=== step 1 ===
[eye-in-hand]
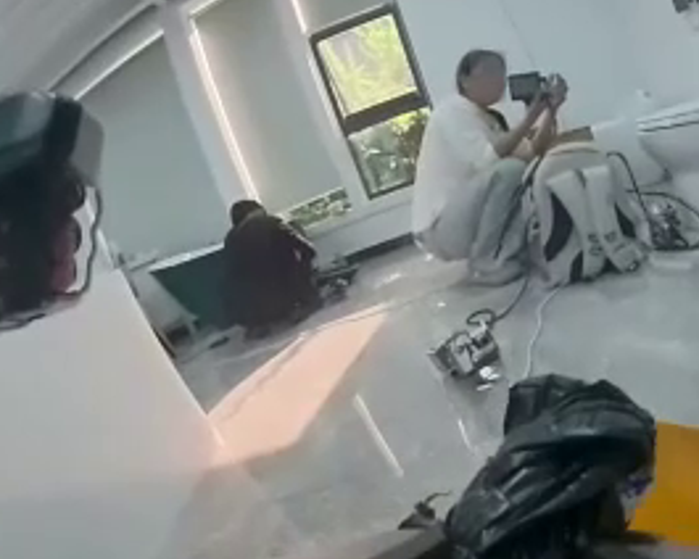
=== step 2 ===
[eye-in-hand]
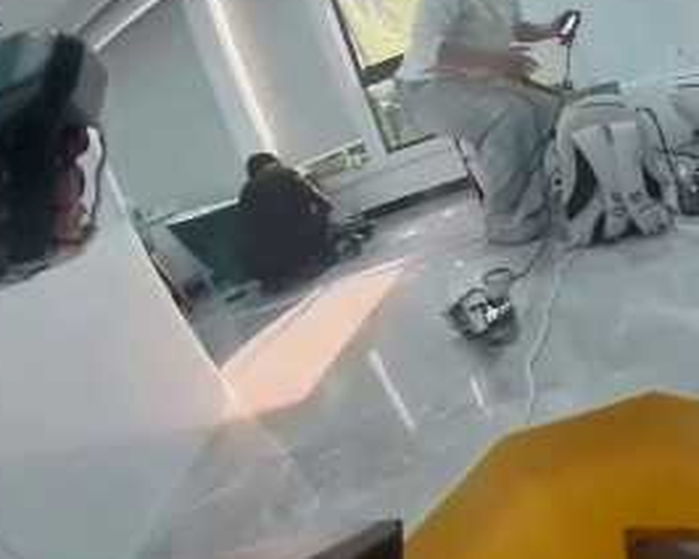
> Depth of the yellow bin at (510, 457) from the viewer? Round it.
The scene depth at the yellow bin at (510, 457) is 21 cm.
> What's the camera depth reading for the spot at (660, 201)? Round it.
Along the camera's viewing axis, the spot at (660, 201) is 91 cm out.
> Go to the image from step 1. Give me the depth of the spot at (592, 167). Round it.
The spot at (592, 167) is at a depth of 98 cm.
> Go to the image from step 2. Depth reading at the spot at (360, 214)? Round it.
The distance from the camera to the spot at (360, 214) is 328 cm.
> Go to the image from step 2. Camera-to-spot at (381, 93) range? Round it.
The camera is separated from the spot at (381, 93) by 313 cm.
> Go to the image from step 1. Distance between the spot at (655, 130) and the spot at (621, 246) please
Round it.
Between the spot at (655, 130) and the spot at (621, 246), the distance is 44 cm.
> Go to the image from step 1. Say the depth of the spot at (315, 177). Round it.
The photo places the spot at (315, 177) at a depth of 337 cm.
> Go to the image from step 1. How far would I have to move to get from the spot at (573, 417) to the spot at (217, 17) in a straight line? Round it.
The vector from the spot at (573, 417) to the spot at (217, 17) has a length of 403 cm.
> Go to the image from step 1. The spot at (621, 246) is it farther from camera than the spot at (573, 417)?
Yes
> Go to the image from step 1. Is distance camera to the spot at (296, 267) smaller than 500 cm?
Yes
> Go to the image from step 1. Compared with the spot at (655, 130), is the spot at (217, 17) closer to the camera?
No
